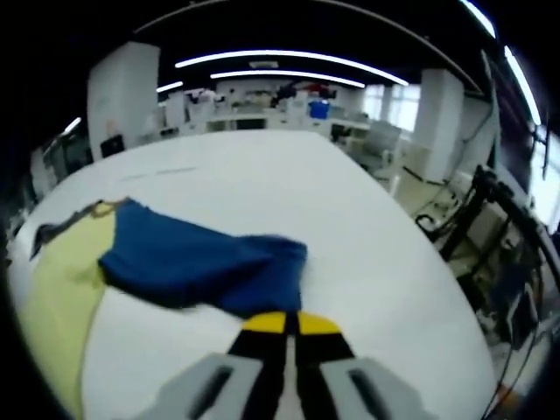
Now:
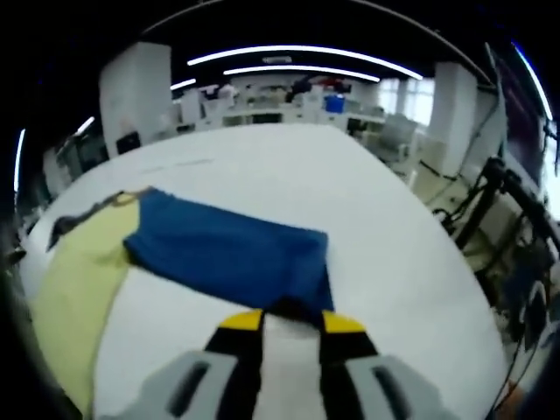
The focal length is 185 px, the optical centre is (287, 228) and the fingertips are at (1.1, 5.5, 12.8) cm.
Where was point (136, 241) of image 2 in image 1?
[111, 260]
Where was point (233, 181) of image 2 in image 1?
[212, 193]
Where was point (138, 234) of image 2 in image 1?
[113, 250]
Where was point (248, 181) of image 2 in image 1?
[227, 193]
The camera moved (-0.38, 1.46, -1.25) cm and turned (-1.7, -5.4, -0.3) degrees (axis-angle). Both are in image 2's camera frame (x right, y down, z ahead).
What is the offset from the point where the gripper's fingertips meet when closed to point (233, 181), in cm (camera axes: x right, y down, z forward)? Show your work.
Same point in image 1: (212, 193)
Lens distortion: small
Without the rotation = (212, 193) rotated by (1.7, 5.4, 0.3) degrees = (231, 188)
Disparity in y = 188 − 181 = 7 px, too small to triangulate
Depth ≈ 32.4 cm
Right of the camera ≈ -10.0 cm
Down from the camera ≈ -8.6 cm
Offset = (right, down, depth) − fingertips = (-10.0, -8.6, 32.4) − (1.1, 5.5, 12.8) = (-11.1, -14.1, 19.6) cm
Between the fingers? no
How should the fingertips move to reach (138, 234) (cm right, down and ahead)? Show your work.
Same point in image 1: (113, 250)
Lens distortion: too large to triangulate
Depth ≈ 19.9 cm
Right of the camera ≈ -21.0 cm
Down from the camera ≈ 0.8 cm
Offset = (right, down, depth) − fingertips = (-21.0, 0.8, 19.9) − (1.1, 5.5, 12.8) = (-22.1, -4.7, 7.1) cm
Between the fingers? no
